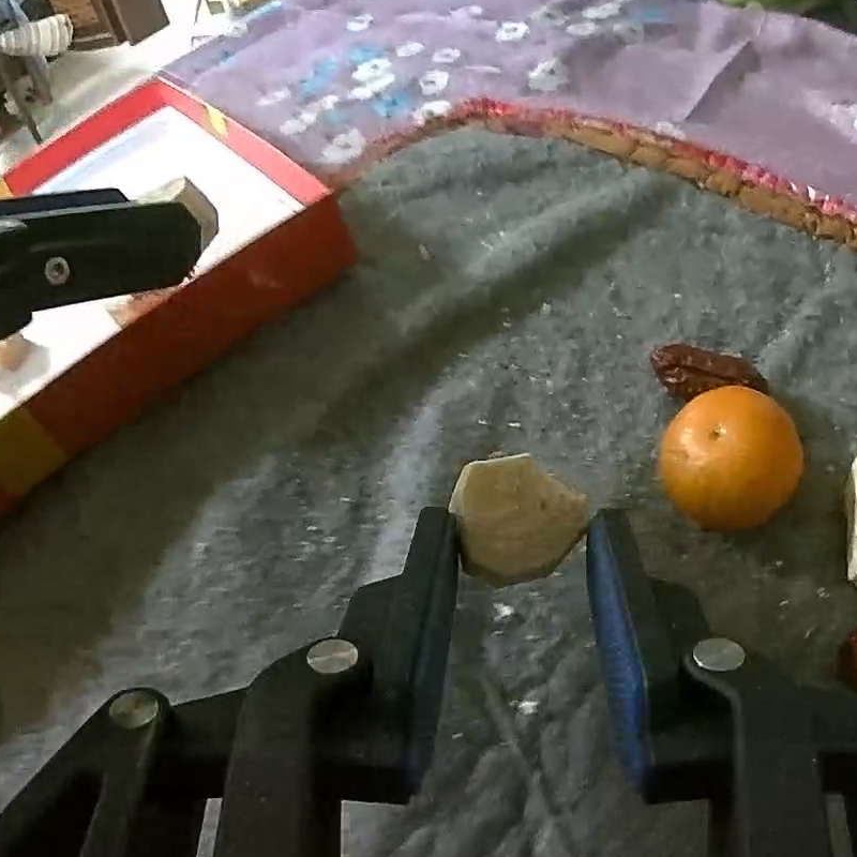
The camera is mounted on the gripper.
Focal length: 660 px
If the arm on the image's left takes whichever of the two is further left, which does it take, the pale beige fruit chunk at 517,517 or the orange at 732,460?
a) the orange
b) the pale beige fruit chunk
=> b)
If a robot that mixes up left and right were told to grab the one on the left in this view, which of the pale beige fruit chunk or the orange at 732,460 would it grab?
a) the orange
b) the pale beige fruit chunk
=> a)
